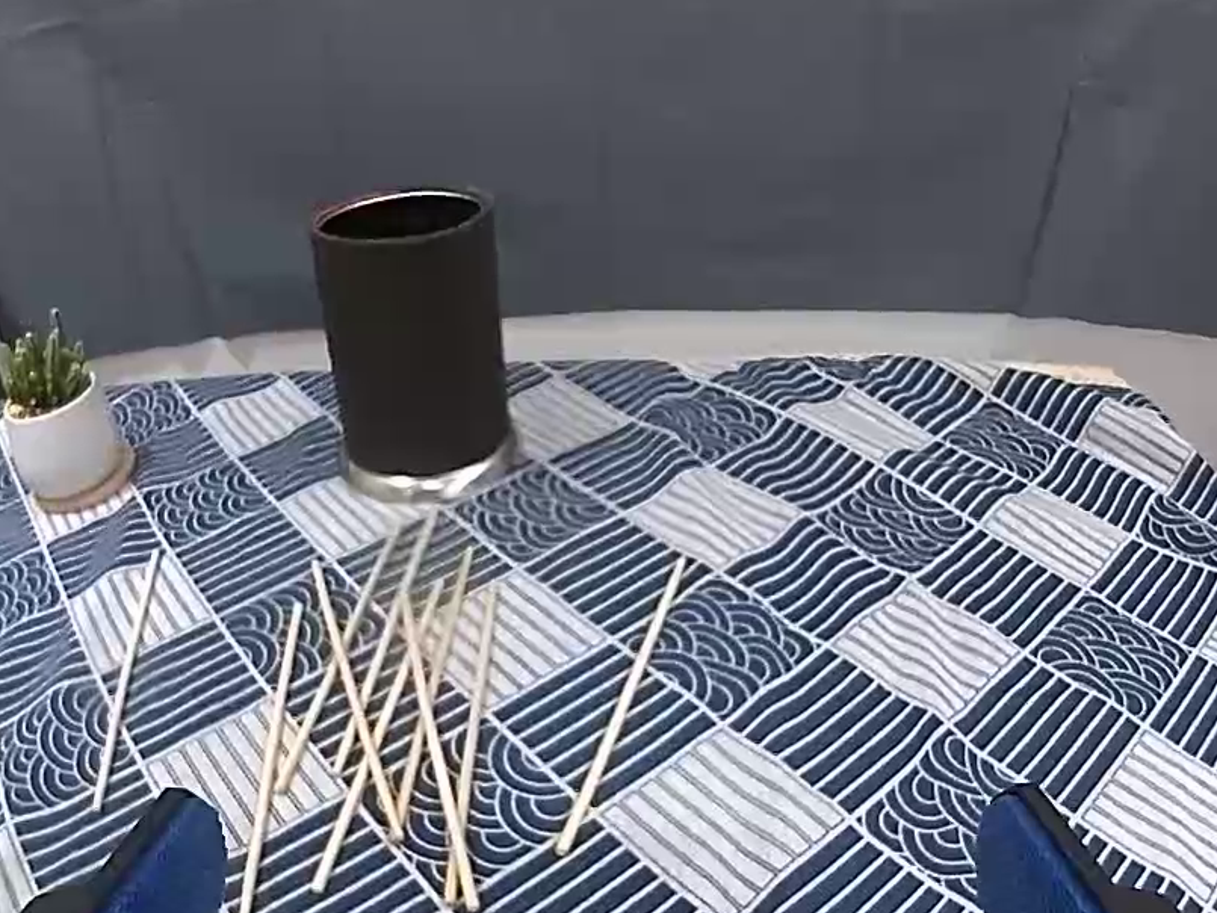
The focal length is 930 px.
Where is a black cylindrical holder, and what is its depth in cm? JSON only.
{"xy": [402, 263], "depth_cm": 47.4}
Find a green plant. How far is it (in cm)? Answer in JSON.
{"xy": [49, 365], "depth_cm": 52.6}
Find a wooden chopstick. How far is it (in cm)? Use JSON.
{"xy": [611, 733], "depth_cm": 40.3}
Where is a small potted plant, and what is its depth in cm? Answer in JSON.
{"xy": [65, 448], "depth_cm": 53.7}
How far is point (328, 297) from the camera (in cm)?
50.1
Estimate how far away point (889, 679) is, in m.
0.424
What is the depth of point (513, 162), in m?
0.658
